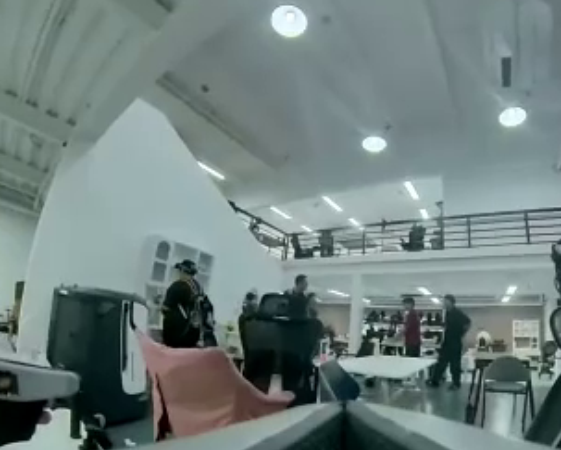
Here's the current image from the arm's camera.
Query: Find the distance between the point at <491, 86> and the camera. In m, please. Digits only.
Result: 4.18
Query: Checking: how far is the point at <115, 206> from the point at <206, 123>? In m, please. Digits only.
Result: 4.80
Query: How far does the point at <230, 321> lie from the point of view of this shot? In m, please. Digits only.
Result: 4.31
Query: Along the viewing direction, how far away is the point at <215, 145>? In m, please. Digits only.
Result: 8.04
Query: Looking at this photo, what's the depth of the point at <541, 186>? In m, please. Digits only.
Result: 4.34
